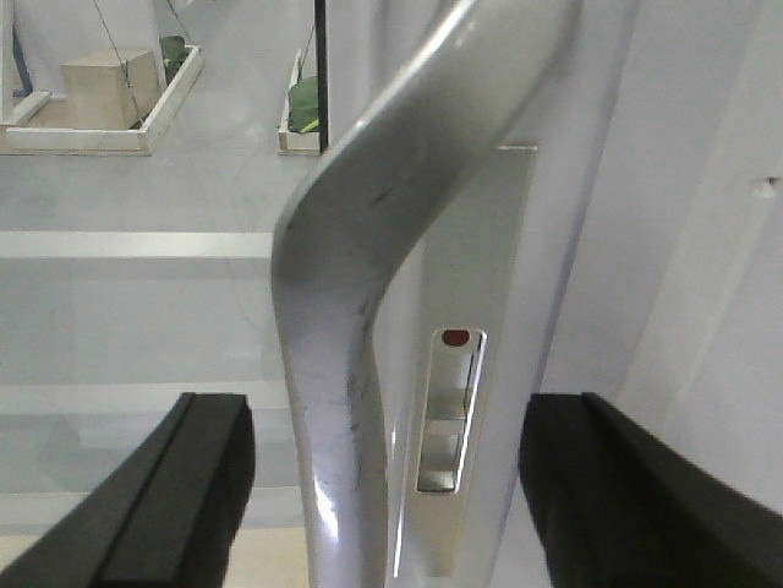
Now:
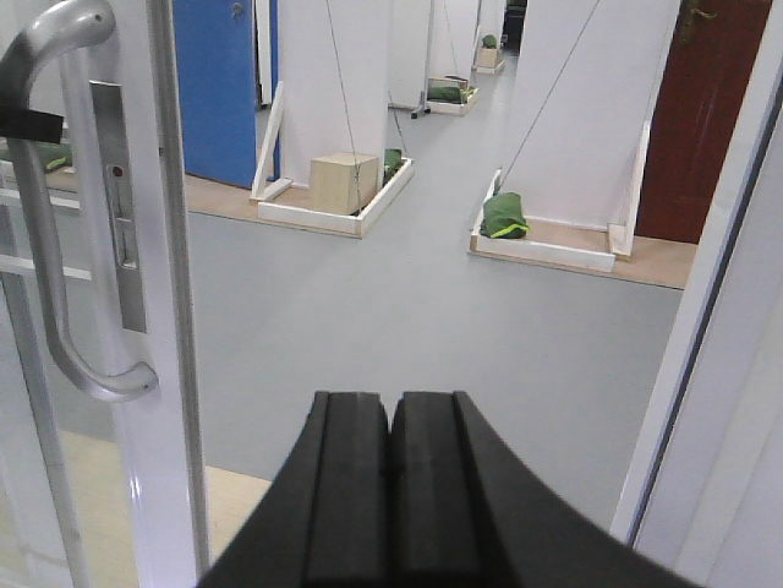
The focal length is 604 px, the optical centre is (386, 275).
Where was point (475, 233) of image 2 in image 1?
[283, 130]
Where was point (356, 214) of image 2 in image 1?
[137, 127]
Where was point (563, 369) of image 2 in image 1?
hidden
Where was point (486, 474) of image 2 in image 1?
on the gripper
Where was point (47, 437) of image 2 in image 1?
out of view
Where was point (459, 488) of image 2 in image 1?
on the gripper
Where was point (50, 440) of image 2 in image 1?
out of view
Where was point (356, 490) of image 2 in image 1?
on the gripper
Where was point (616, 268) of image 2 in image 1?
hidden
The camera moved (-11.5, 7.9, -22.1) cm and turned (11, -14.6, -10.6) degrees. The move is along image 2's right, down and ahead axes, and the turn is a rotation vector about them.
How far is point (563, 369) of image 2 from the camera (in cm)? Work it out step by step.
Same point in image 1: hidden, so can't triangulate
Estimated depth ≈ 202.7 cm
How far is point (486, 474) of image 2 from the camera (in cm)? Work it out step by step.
Same point in image 1: it moves with the camera, so can't triangulate
Estimated depth ≈ 8.6 cm
